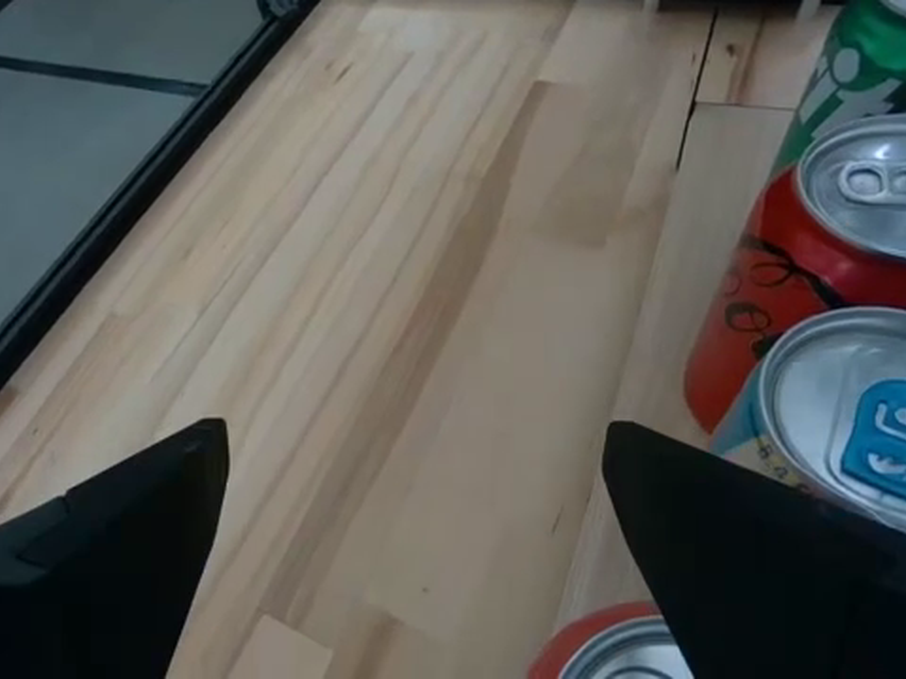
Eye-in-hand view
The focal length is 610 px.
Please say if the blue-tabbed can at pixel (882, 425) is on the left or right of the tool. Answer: Right, judging by the image.
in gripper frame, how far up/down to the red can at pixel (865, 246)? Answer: The gripper should go 2.7 cm up.
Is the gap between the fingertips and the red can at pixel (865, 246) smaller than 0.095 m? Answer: no
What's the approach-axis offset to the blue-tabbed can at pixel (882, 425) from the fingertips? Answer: The blue-tabbed can at pixel (882, 425): 1.2 cm.
